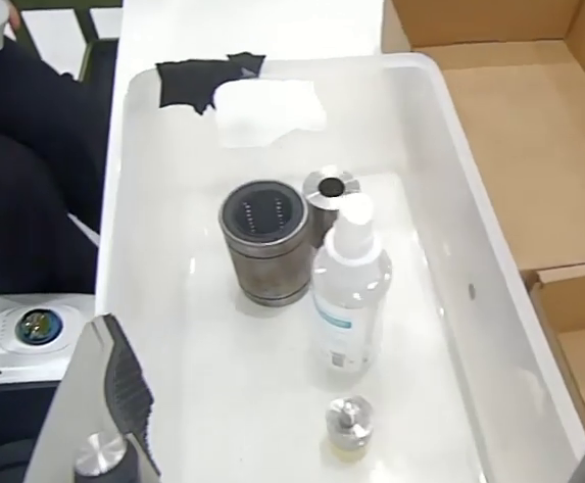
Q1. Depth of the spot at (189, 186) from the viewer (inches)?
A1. 15.7 inches from the camera.

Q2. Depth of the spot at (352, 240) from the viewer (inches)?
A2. 8.1 inches from the camera.

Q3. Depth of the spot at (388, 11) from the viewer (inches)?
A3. 17.6 inches from the camera.

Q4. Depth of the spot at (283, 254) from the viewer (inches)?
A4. 11.4 inches from the camera.

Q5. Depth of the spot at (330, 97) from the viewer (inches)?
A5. 13.6 inches from the camera.

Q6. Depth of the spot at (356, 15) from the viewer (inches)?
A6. 21.2 inches from the camera.

